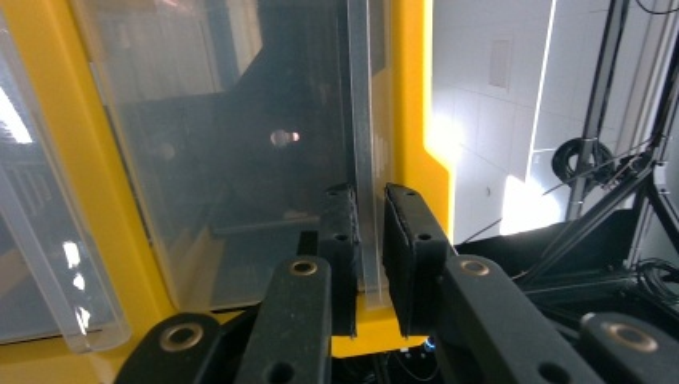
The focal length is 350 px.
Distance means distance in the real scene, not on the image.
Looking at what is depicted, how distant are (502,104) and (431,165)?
2537 mm

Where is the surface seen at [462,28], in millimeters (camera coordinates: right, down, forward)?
(951, -1266, 2670)

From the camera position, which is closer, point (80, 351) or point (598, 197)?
point (80, 351)

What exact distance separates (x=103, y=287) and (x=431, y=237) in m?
0.10

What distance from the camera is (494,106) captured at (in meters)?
2.42

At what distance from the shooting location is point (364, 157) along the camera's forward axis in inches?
3.44

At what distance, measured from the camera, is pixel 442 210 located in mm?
90

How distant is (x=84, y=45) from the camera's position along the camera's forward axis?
0.08 metres

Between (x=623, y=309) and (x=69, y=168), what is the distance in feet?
5.41

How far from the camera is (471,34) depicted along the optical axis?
2563mm

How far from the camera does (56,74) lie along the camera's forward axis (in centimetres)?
8.7

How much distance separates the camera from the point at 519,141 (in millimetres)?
2169

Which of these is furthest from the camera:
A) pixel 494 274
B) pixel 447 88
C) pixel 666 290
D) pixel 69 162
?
pixel 447 88

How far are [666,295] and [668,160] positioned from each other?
48.1 centimetres

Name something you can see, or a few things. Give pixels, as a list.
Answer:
- clear drawer (242, 160)

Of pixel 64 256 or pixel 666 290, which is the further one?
pixel 666 290

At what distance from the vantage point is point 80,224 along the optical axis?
0.10 metres

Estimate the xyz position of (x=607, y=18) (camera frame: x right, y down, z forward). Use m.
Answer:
(1.011, -0.653, 1.298)
